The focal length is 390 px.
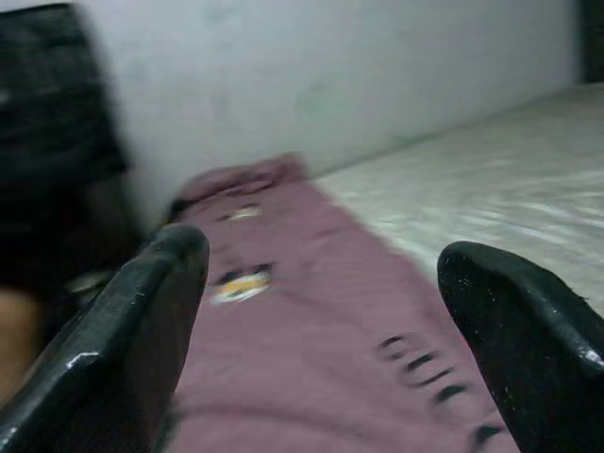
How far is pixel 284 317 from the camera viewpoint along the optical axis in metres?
0.524

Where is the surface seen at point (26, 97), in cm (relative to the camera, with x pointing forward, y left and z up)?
(84.6, 61.2, 28.3)

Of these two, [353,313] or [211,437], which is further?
[353,313]

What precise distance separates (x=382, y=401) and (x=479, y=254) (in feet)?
0.942

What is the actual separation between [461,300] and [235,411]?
0.350 meters

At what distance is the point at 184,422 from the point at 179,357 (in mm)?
368

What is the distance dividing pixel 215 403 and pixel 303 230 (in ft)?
1.551

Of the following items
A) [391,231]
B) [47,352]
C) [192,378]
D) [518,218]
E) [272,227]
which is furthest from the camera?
[272,227]

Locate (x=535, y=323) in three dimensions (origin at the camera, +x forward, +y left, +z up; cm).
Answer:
(6.6, -4.0, -1.7)

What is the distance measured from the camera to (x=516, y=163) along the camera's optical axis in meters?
0.921

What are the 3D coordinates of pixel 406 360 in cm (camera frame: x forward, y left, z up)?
(36.9, -9.9, -13.1)

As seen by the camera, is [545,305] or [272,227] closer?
[545,305]

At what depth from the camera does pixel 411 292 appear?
0.481m

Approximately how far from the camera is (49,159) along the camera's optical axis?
862 mm

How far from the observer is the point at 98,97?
960 millimetres

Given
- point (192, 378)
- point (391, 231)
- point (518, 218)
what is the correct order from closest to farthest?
point (192, 378) → point (518, 218) → point (391, 231)

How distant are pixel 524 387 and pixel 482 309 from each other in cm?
1.8

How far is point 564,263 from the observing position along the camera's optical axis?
488 millimetres

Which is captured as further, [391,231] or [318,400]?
[391,231]

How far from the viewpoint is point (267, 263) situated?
0.724m

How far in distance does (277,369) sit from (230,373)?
0.196 feet

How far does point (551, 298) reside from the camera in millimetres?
66

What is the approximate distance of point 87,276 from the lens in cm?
98.0
